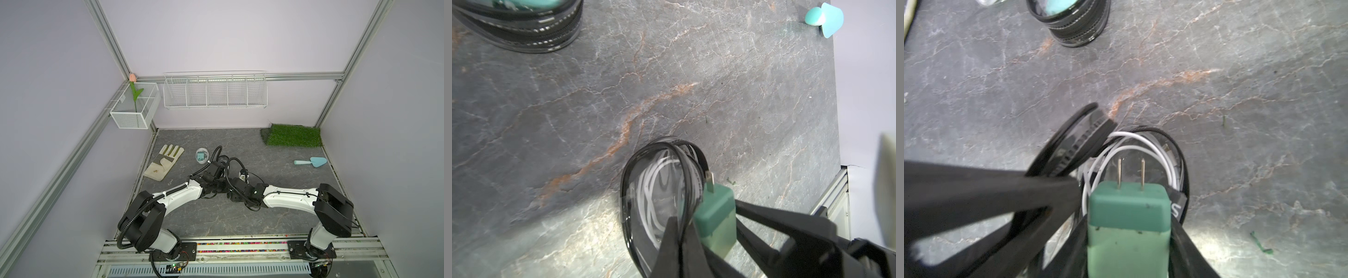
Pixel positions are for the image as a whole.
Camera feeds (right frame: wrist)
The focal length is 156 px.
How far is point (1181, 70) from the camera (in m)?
0.144
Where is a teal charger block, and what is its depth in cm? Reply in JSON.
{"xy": [1130, 216], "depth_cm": 7.2}
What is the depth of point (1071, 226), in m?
0.156
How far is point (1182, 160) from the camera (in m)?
0.135
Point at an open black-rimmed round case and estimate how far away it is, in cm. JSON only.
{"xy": [1180, 168], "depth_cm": 13.5}
